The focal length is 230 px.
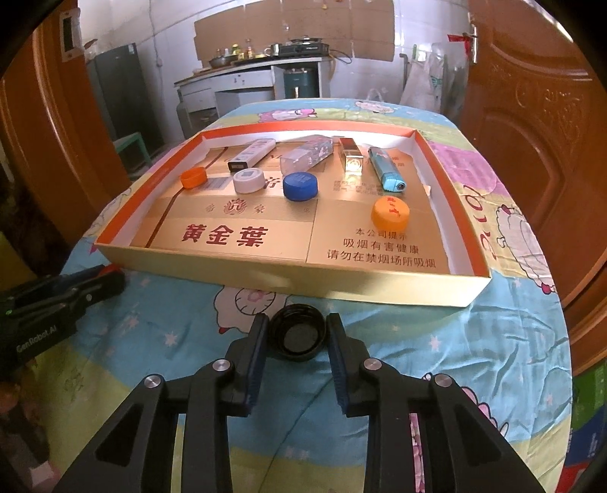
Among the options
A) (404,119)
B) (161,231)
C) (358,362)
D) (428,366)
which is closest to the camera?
(358,362)

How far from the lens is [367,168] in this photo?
0.223 meters

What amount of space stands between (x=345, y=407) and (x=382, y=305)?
7.8 cm

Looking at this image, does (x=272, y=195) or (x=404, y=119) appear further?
(x=404, y=119)

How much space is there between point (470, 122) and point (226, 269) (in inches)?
39.80

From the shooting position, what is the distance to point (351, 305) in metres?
0.133

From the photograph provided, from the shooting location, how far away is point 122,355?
120mm

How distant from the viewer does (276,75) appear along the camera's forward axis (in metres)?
1.241

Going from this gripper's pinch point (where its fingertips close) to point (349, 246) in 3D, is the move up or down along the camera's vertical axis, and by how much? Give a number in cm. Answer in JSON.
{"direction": "up", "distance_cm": 4.6}

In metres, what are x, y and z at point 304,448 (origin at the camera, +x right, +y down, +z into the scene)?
(0.002, 0.090, 0.085)

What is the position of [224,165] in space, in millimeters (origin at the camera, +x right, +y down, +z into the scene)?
(-90, -113, 255)

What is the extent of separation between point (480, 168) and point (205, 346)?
1.253 ft

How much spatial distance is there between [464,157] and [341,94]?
1.784 meters

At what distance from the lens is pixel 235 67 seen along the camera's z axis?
1.166 meters

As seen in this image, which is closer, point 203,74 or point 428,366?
point 428,366

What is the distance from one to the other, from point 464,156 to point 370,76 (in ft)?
5.770

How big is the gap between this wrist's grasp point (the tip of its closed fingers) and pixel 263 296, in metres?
0.030

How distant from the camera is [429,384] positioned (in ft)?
0.206

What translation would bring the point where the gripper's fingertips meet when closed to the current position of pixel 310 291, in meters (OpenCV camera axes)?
(0.005, -0.019, 0.004)

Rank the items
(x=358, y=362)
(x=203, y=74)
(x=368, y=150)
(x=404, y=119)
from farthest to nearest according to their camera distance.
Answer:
(x=203, y=74), (x=404, y=119), (x=368, y=150), (x=358, y=362)

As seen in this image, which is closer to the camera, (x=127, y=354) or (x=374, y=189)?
(x=127, y=354)

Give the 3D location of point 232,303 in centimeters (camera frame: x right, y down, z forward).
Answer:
(-4.2, 2.7, 14.1)

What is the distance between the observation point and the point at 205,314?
137mm

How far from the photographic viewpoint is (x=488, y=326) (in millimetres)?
111

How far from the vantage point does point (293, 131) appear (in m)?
0.270

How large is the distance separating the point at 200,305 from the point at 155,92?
2955 millimetres

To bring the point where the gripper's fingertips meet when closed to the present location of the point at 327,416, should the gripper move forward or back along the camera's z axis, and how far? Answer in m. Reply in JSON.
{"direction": "back", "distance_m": 0.034}
